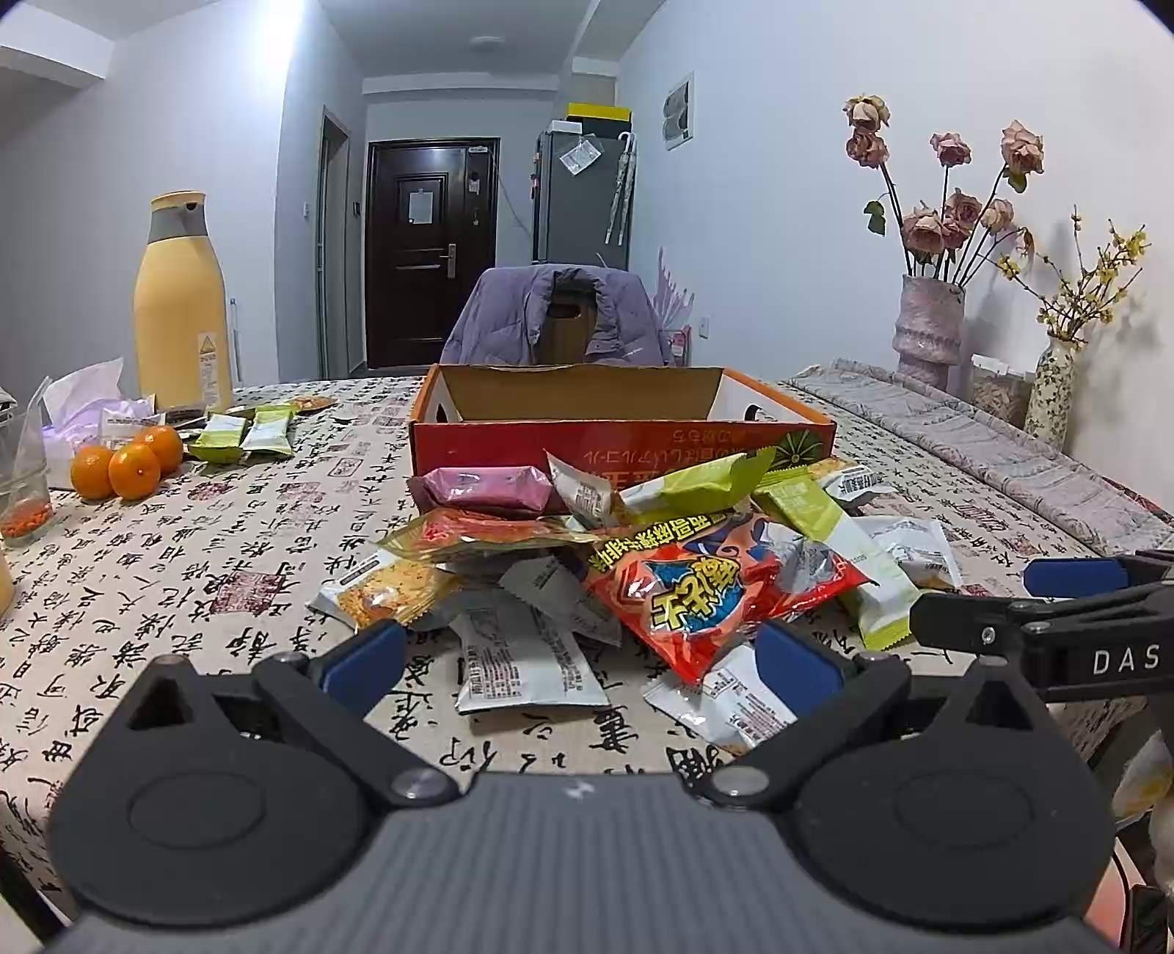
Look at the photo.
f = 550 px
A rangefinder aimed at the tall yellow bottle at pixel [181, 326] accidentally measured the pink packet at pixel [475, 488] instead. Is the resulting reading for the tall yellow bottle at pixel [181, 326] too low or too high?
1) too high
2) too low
2)
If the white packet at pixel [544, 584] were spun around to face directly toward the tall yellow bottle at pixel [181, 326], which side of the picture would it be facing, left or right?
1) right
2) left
2)
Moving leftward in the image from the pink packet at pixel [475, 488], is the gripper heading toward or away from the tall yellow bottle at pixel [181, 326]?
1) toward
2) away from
1)
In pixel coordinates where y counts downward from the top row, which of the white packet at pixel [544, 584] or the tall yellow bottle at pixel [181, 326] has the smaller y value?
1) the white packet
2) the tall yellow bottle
2)
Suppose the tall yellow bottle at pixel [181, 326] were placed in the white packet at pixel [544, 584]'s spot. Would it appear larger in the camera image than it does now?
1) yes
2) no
1)
